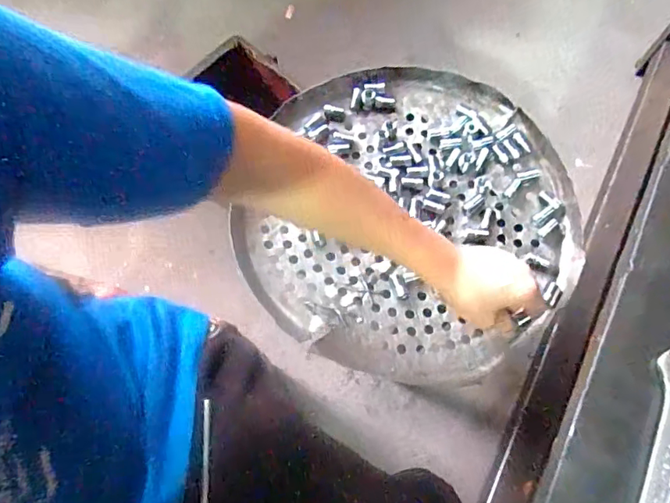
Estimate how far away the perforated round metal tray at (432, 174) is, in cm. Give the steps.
Edges: (229, 227), (582, 227)
Physical size: about 40.0 cm
Apparent size = 582 - 229 = 353 px
Focal length: about 510 px
Distance from the camera = focal length * physical size / apparent size = 510 * 40.0 / 353 = 57.8 cm
